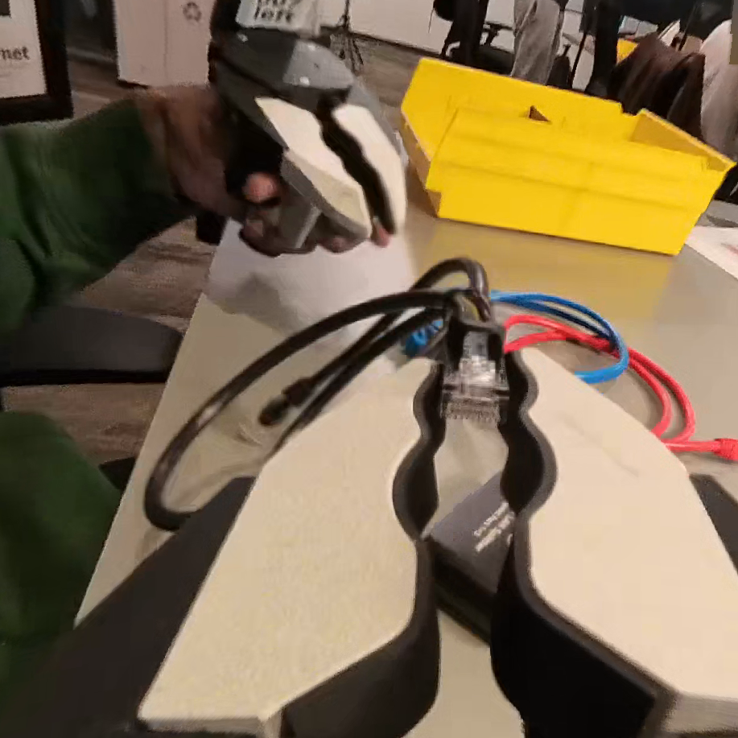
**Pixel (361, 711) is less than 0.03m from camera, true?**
nope

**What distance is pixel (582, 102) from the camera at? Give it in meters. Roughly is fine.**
0.75m

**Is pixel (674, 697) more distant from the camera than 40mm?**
yep

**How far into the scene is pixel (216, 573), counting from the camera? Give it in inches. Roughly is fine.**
3in

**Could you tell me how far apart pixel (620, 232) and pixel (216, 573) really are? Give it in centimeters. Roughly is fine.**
63cm

